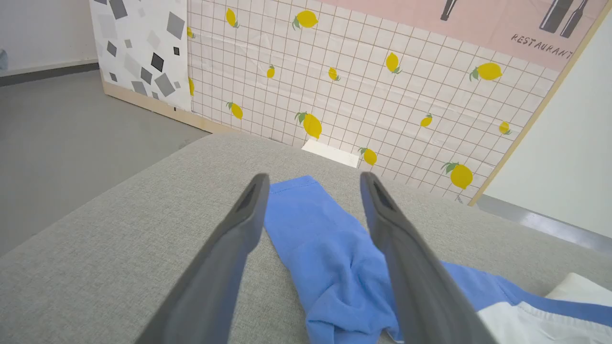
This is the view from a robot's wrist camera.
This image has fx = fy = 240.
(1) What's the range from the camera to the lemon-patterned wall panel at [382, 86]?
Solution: ~80.4 centimetres.
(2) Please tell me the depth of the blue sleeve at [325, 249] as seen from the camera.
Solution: ~22.9 centimetres.
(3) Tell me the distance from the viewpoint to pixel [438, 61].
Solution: ~72.4 centimetres.
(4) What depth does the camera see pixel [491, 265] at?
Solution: ~28.4 centimetres.
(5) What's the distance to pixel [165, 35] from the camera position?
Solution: ~94.6 centimetres.
